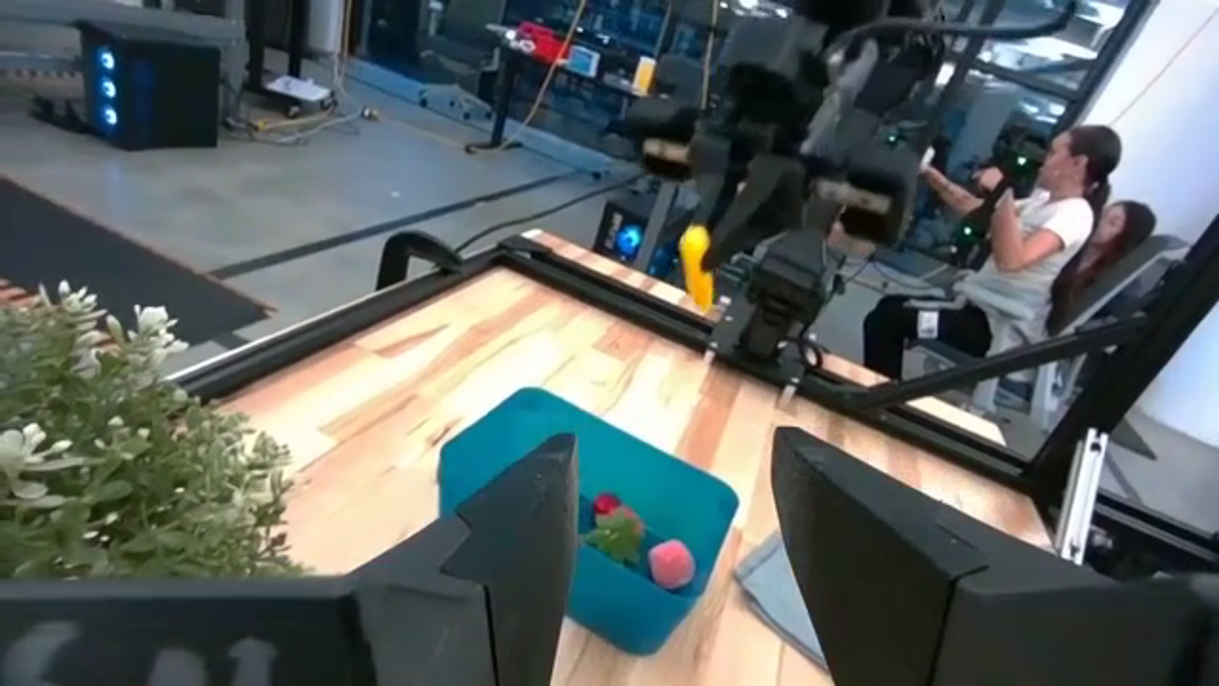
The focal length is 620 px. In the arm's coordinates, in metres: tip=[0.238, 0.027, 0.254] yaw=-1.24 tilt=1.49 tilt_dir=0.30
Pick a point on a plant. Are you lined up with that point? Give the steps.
Plant: at (141, 483)
Spot straight below the gripper: below the picture
Error right in the picture ≈ -0.127 m
Error up in the picture ≈ 0.057 m
Picture right, in the arm's axes = (cos(yaw), sin(yaw)) = (cos(-1.24), sin(-1.24)) = (0.325, -0.946)
Picture up, in the arm's axes = (-sin(yaw), cos(yaw)) = (0.946, 0.325)
Move = error right * picture right + error up * picture up = -0.127 * (0.325, -0.946) + 0.057 * (0.946, 0.325) = (0.013, 0.139) m
Target = tip + move = (0.238, 0.027) + (0.013, 0.139) = (0.251, 0.166) m
Length of the move = sqrt(0.013^2 + 0.139^2) = 0.140 m
Lined up (within 0.02 m)? 0.140 >= 0.02, so no
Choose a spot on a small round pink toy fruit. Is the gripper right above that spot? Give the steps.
Small round pink toy fruit: at (671, 561)
Spot straight below the gripper: below the picture
Error right in the picture ≈ 0.108 m
Error up in the picture ≈ 0.232 m
Picture right, in the arm's axes = (cos(yaw), sin(yaw)) = (cos(-1.24), sin(-1.24)) = (0.325, -0.946)
Picture up, in the arm's axes = (-sin(yaw), cos(yaw)) = (0.946, 0.325)
Move = error right * picture right + error up * picture up = 0.108 * (0.325, -0.946) + 0.232 * (0.946, 0.325) = (0.255, -0.027) m
Target = tip + move = (0.238, 0.027) + (0.255, -0.027) = (0.493, 0.000) m
Length of the move = sqrt(0.255^2 + (-0.027)^2) = 0.256 m
Lined up (within 0.02 m)? 0.256 >= 0.02, so no
